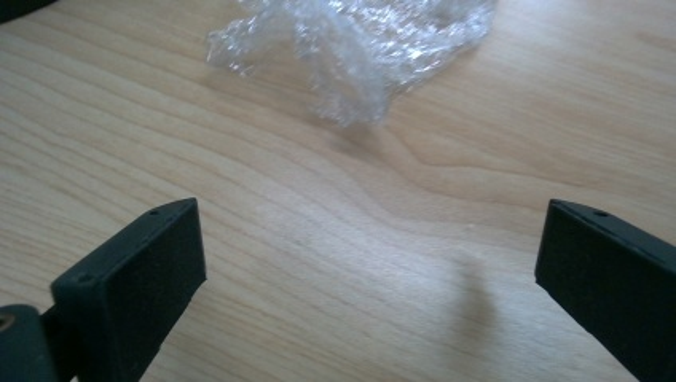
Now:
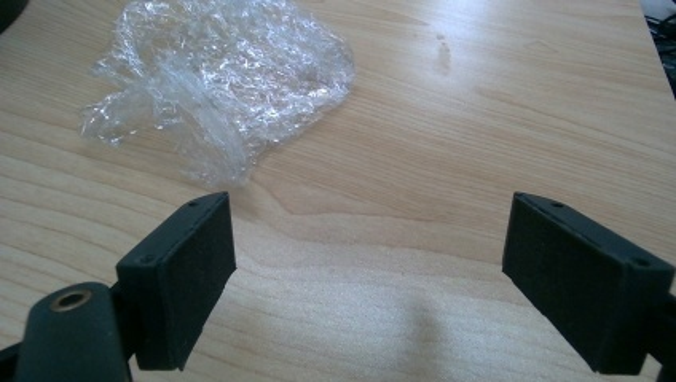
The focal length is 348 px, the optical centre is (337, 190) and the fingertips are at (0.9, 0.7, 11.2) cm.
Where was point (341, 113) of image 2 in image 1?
[476, 57]
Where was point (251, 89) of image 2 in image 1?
[377, 23]
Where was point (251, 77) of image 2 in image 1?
[377, 8]
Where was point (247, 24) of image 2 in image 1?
out of view
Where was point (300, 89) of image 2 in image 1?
[430, 27]
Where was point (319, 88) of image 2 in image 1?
[451, 26]
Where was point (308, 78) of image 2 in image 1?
[440, 15]
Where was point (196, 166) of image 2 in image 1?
[326, 103]
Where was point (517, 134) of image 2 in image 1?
out of view
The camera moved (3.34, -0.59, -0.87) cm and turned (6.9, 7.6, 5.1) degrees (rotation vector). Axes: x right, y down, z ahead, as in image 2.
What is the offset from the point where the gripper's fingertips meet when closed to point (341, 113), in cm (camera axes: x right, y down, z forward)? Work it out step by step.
In image 1: (476, 57)
Lens distortion: small
Corrected for the turn = (476, 57) rotated by (-6.9, -7.6, -5.1) degrees = (411, 99)
Disparity in x = 411 - 341 = 70 px
Pixels from centre = 411 - 337 = 74 px
Depth = (focal length * move right - pixels from centre * move ahead) / disparity = (348 * 3.34 - 74 * (-0.87)) / 70 = (1162.32 - (-64.38)) / 70 = 1226.7 / 70 = 17.5 cm
Right of the camera = (x - centre x) * depth / focal length = (341 - 337) * 17.5 / 348 = 0.2 cm
Down from the camera = (y - centre y) * depth / focal length = (113 - 190) * 17.5 / 348 = -3.9 cm
From the fingertips = (right, down, depth) - fingertips = (0.2, -3.9, 17.5) - (0.9, 0.7, 11.2) = (-0.7, -4.6, 6.3) cm
If I closed now, would that point be between the fingertips? no
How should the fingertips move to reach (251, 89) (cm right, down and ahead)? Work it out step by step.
In image 1: (377, 23)
Lens distortion: small
Corrected for the turn = (377, 23) rotated by (-6.9, -7.6, -5.1) degrees = (317, 72)
Disparity in x = 317 - 251 = 66 px
Pixels from centre = 317 - 337 = -20 px
Depth = (focal length * move right - pixels from centre * move ahead) / disparity = (348 * 3.34 - (-20) * (-0.87)) / 66 = (1162.32 - 17.4) / 66 = 1144.92 / 66 = 17.3 cm
Right of the camera = (x - centre x) * depth / focal length = (251 - 337) * 17.3 / 348 = -4.3 cm
Down from the camera = (y - centre y) * depth / focal length = (89 - 190) * 17.3 / 348 = -5.0 cm
From the fingertips = (right, down, depth) - fingertips = (-4.3, -5.0, 17.3) - (0.9, 0.7, 11.2) = (-5.2, -5.7, 6.1) cm
If I closed now, would that point be between the fingertips? no
